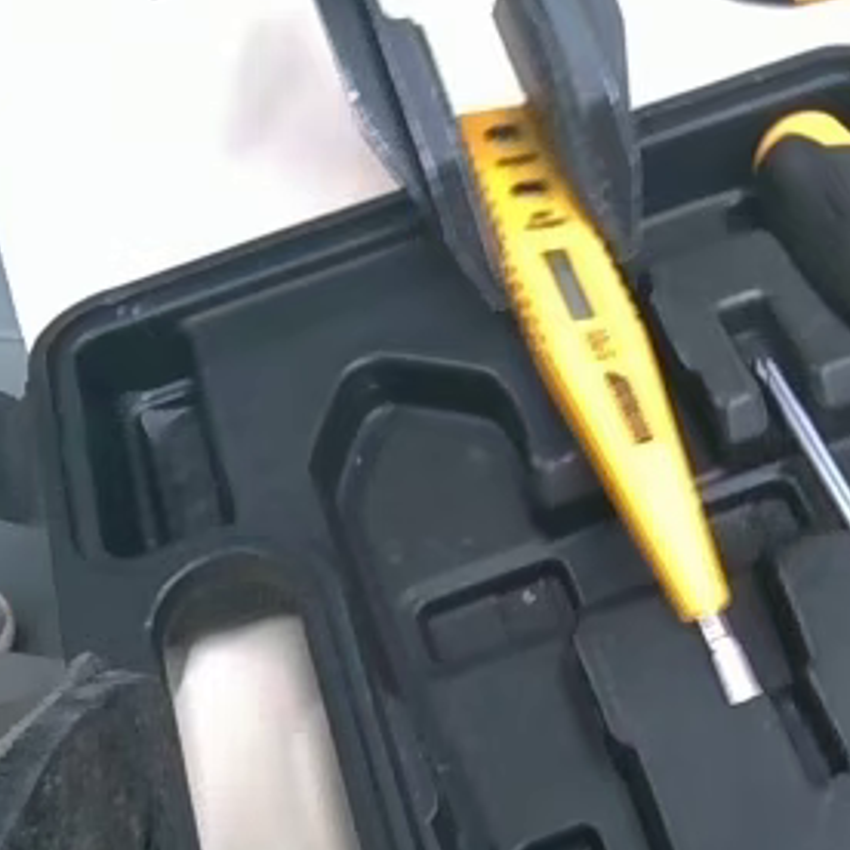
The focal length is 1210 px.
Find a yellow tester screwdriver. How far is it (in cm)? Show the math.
Pixel: (549, 254)
Edge pixels: (571, 424), (664, 382)
Size in the image = sqrt((664 - 571)**2 + (424 - 382)**2) = 102 px
Physical size ~ 1.8 cm
Depth = focal length * physical size / size in the image = 1210 * 1.8 / 102 = 21.4 cm
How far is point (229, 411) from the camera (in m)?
0.24
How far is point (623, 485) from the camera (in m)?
0.21
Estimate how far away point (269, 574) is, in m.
0.21
